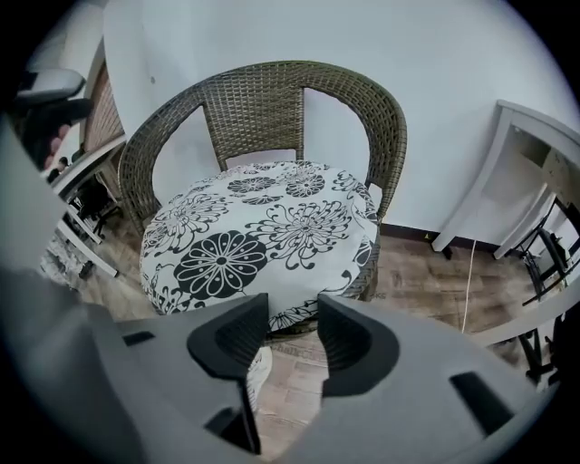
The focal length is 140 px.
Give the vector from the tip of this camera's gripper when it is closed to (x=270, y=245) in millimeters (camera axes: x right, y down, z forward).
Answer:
(-15, -35, 39)

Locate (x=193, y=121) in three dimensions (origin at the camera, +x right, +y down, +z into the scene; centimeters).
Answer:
(-38.0, -41.8, 38.4)

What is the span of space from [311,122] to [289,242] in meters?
0.395

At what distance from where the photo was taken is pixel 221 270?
11.7cm

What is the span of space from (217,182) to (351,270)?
0.313 metres

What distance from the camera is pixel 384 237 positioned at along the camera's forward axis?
2.089ft

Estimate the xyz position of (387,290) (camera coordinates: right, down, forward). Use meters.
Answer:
(0.409, 0.261, 0.480)

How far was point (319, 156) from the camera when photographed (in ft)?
1.385

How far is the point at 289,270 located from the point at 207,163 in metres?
0.592

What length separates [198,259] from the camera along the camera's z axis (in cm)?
12.3

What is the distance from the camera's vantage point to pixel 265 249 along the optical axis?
0.140 m

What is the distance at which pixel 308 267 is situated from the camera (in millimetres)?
122

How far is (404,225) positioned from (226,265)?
2.479 ft

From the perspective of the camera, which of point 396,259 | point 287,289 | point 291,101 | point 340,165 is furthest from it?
point 396,259

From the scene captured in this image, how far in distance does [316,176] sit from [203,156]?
494 mm

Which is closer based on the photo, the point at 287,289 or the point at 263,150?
the point at 287,289

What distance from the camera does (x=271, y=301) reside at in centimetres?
11.0

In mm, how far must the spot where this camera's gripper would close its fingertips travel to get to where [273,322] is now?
31

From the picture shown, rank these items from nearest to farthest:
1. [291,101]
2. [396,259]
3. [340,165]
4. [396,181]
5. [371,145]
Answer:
[396,181] → [371,145] → [291,101] → [340,165] → [396,259]

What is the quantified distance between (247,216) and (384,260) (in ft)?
2.139

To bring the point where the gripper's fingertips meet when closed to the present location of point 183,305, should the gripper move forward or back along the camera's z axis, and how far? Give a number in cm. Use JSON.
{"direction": "back", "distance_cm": 1.9}

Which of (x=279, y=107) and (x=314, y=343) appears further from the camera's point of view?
(x=314, y=343)

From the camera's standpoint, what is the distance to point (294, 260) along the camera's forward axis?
0.129 metres

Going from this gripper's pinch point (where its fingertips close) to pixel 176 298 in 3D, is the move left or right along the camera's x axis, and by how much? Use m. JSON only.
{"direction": "left", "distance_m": 0.092}

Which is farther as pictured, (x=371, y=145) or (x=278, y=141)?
(x=278, y=141)

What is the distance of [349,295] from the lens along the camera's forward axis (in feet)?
0.388

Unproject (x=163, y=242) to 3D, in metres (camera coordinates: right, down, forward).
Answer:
(-0.165, 0.018, 0.139)
